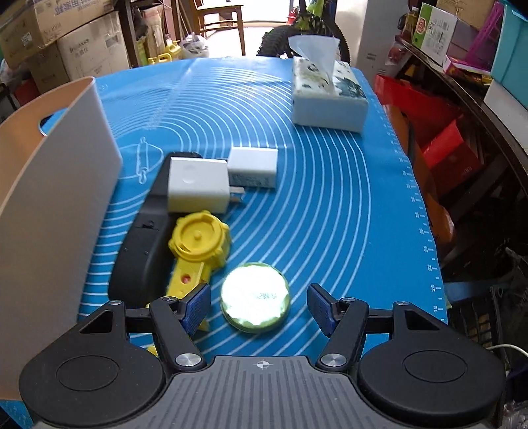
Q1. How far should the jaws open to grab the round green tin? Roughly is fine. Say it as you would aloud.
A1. five centimetres

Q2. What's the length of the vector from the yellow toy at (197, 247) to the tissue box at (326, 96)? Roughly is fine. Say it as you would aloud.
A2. twenty-one centimetres

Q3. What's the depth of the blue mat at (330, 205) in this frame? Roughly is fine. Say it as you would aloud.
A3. twenty-two centimetres

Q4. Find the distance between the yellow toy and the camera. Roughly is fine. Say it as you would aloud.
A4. seventeen centimetres

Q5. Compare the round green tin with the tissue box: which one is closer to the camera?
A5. the round green tin

